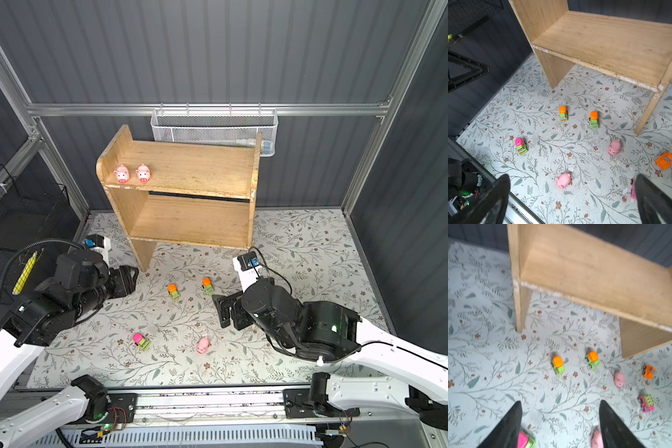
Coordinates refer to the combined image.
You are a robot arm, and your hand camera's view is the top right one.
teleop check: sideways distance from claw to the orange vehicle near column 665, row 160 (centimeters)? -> 25.0 centimeters right
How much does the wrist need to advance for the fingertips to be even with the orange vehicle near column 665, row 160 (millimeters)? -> 177 millimeters
